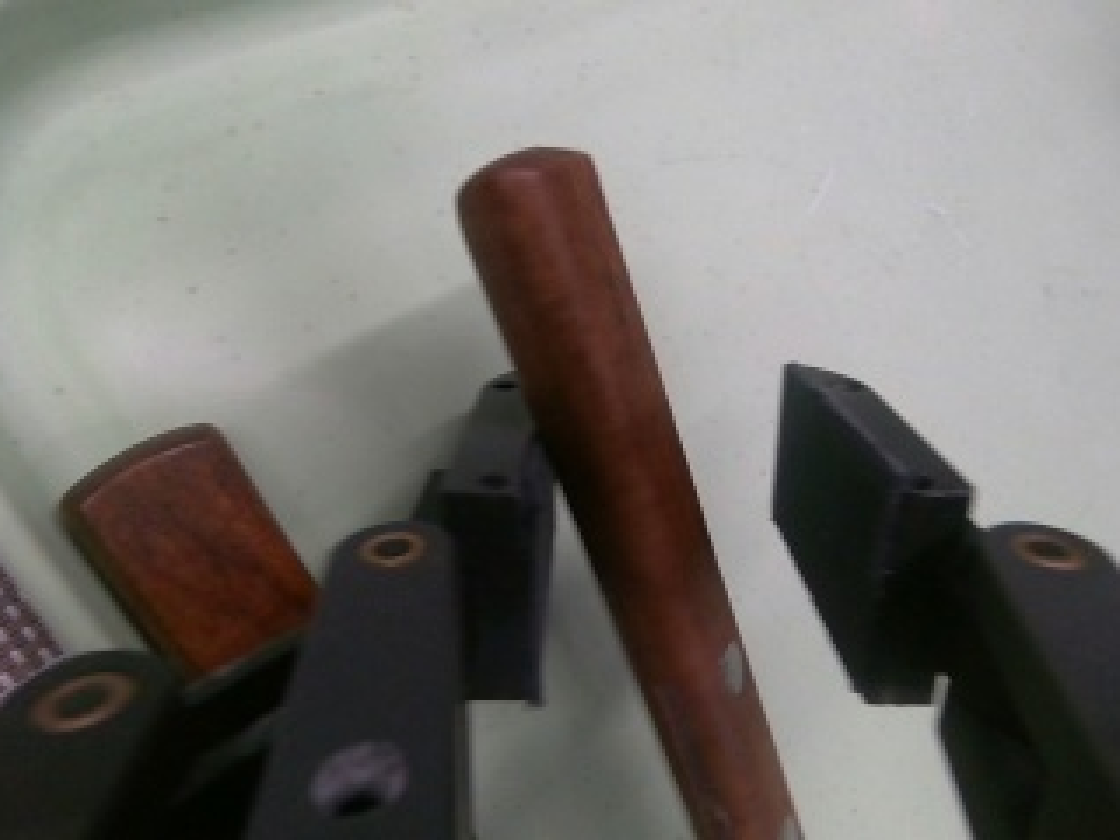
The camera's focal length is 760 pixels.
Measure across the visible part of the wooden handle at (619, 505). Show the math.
True size ≈ 1.3 cm
Edges: (579, 519), (691, 482)
Size in pixels = sqrt((691 - 579)^2 + (519 - 482)^2) = 118 px
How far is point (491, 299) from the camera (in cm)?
7.3
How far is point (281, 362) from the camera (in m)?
0.095
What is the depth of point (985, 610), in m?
0.067
